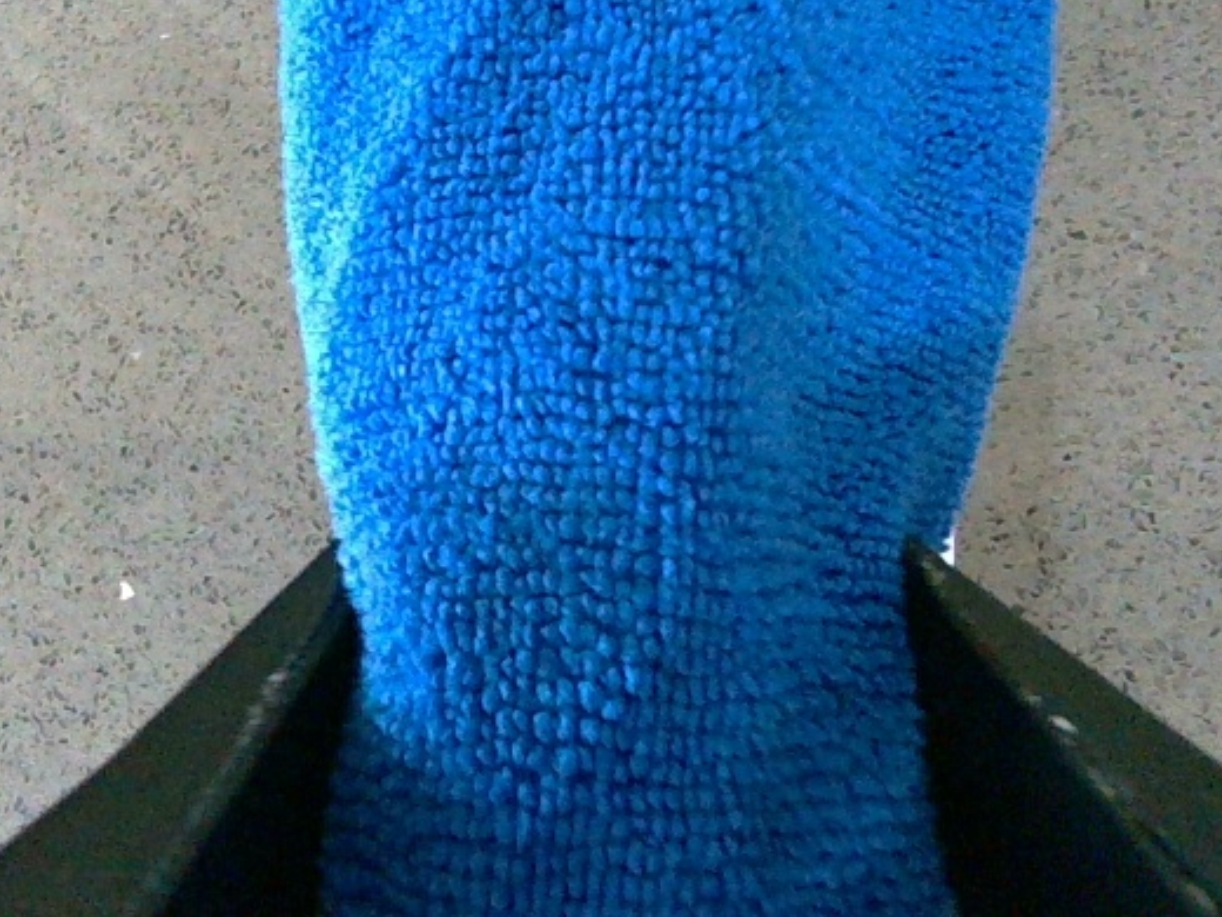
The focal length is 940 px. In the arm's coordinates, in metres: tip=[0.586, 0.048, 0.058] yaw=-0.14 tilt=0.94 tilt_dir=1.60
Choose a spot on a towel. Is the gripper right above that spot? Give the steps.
Towel: pixel (649, 259)
Where the gripper would land: (612, 564)
Gap right in the image ≈ 0.008 m
Gap up in the image ≈ 0.017 m
Image right, in the arm's axes = (cos(yaw), sin(yaw)) = (cos(-0.14), sin(-0.14)) = (0.990, -0.140)
Image up, in the arm's axes = (-sin(yaw), cos(yaw)) = (0.140, 0.990)
Move = gap right × image right + gap up × image up = 0.008 × (0.990, -0.140) + 0.017 × (0.140, 0.990) = (0.010, 0.016) m
Target = tip + move = (0.586, 0.048) + (0.010, 0.016) = (0.596, 0.064) m
Distance to move = √(0.010² + 0.016²) = 0.019 m
Lined up (within 0.02 m)? 0.019 < 0.02, so yes
